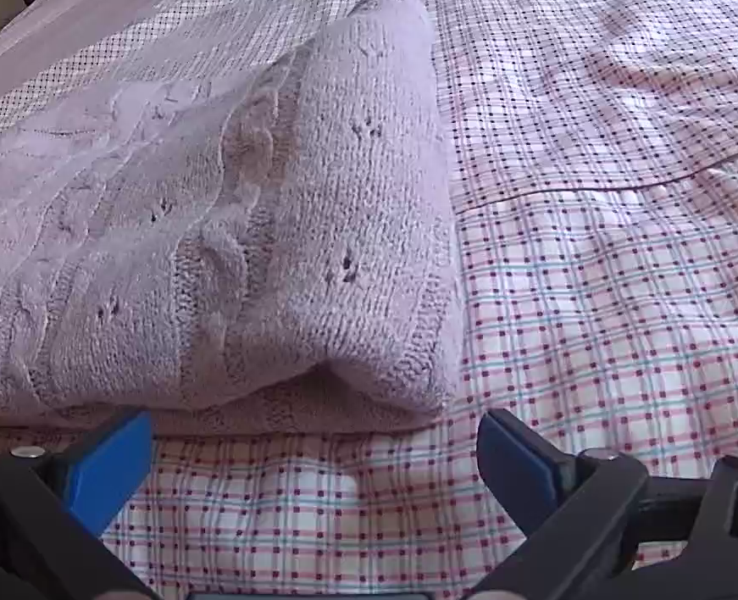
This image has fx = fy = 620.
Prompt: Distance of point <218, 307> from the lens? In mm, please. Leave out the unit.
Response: 181

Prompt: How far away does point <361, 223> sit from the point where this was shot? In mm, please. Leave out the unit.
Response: 173

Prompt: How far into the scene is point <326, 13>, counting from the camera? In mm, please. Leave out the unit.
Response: 457

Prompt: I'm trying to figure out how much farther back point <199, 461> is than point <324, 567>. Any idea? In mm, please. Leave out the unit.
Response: 31

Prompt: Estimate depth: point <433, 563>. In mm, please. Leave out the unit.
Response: 166

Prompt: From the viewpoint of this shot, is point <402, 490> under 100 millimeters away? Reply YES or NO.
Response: NO

